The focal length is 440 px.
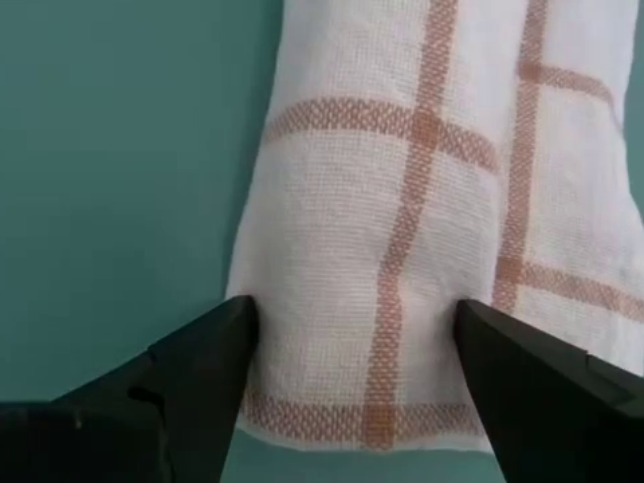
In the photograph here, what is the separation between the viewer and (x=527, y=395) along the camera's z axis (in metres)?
0.08

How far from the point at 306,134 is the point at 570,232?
83mm

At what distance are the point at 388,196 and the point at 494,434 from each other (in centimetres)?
5.6

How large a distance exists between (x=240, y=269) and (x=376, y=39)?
0.218ft

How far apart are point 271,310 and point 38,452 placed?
0.07m

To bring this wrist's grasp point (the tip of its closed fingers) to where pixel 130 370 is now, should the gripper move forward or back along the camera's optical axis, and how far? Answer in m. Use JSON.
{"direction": "back", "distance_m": 0.042}

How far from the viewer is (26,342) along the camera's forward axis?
10.5cm

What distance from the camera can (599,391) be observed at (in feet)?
0.21

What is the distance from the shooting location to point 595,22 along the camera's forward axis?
0.458 feet

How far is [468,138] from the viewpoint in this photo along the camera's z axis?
0.371 feet

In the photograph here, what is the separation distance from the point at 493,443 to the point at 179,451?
0.06 metres

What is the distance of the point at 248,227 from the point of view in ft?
0.36

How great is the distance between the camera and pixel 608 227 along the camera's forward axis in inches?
5.21

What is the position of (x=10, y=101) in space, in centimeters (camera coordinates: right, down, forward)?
(-7.9, -3.6, 10.8)

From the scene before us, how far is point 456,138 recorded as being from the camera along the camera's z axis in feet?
0.37

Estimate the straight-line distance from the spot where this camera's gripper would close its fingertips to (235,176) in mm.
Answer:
52

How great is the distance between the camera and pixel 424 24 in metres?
0.11

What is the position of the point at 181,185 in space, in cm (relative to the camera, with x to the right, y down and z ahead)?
(-3.9, -1.5, 12.0)

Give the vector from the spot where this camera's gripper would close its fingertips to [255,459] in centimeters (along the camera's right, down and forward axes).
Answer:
(-2.6, 4.1, 1.0)

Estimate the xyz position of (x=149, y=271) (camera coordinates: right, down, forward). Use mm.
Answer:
(-46, 8, 116)

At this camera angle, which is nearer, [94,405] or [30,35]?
[94,405]

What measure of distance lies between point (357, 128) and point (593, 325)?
0.09 m

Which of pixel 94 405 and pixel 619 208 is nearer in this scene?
pixel 94 405

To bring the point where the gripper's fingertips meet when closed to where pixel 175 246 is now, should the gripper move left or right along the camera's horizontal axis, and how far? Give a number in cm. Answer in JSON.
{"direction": "left", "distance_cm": 4.7}
